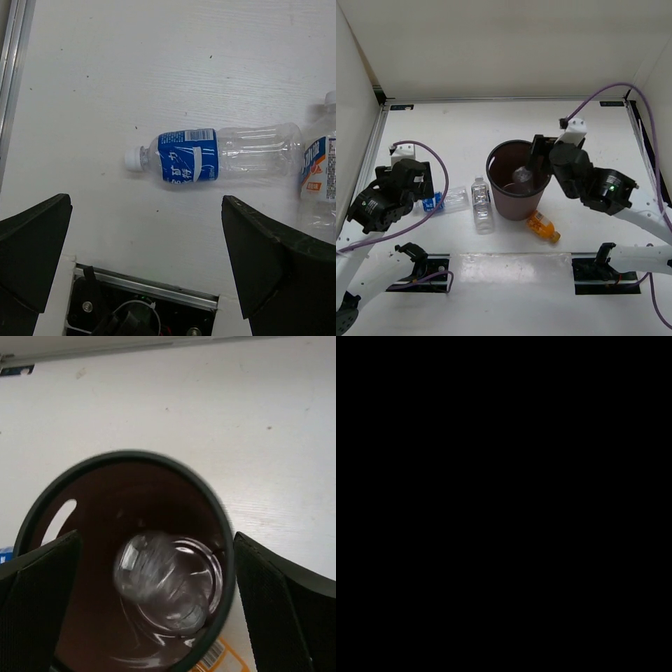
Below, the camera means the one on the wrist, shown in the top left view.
> If we only count the gripper's forward direction, how far is the blue bottle seen at (x=216, y=154) from the fingertips? In cm, please.
13.1
> On which side, left or right, of the fingers is the blue bottle seen at (x=216, y=154)?
right
